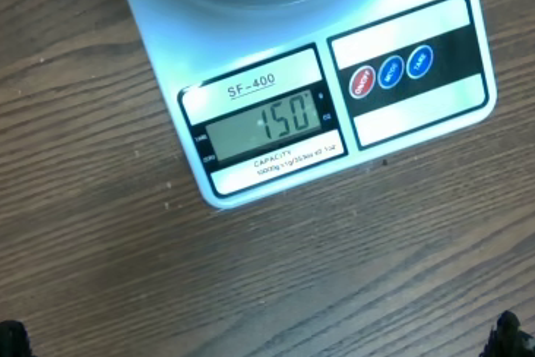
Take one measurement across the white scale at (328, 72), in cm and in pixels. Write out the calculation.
True size ≈ 15.3 cm
Edges: (160, 87), (479, 1)
Size in pixels = √((479 - 160)² + (87 - 1)²) = 330 px
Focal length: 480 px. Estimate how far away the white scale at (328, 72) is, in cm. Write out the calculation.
Distance = focal length · true size / size in pixels = 480 · 15.3 / 330 = 22.3 cm
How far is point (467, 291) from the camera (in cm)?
26.3
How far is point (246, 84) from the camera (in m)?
0.22
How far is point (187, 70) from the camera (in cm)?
21.8
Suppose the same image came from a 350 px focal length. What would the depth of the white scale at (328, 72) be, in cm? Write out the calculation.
Distance = focal length · true size / size in pixels = 350 · 15.3 / 330 = 16.2 cm
